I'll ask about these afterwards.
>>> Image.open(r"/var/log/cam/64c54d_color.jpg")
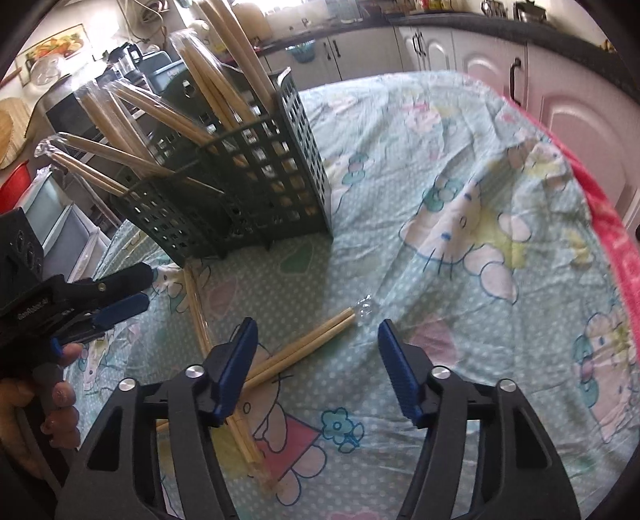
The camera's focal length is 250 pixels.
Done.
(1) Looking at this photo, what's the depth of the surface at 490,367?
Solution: about 10.1 centimetres
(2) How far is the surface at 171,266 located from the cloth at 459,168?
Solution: about 31.6 centimetres
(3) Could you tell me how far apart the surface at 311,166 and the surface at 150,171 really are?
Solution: about 11.8 centimetres
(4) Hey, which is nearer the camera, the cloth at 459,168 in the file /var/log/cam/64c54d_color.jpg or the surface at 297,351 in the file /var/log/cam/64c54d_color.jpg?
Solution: the surface at 297,351 in the file /var/log/cam/64c54d_color.jpg
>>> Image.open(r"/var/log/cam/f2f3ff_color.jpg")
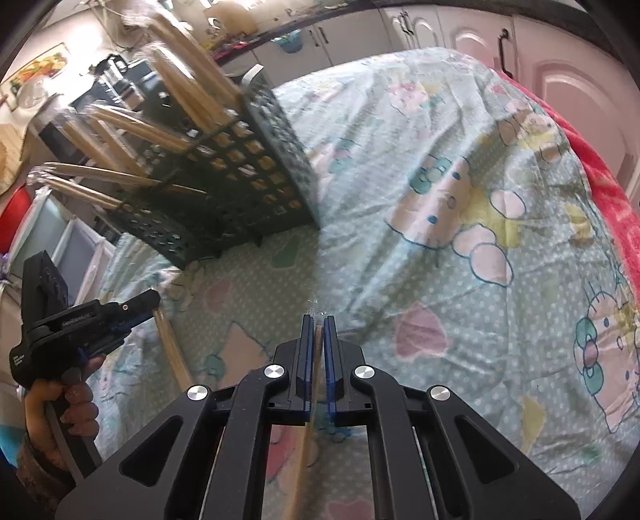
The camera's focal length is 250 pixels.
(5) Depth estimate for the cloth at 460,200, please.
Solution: about 15.0 centimetres
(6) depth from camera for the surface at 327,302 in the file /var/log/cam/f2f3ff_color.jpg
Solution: about 15.5 centimetres
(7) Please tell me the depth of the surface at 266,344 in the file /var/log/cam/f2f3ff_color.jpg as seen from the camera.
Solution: about 15.6 centimetres
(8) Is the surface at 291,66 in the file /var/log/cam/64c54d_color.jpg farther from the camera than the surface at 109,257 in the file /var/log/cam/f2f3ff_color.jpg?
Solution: yep
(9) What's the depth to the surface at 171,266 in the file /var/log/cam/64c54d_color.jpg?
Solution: about 24.2 centimetres
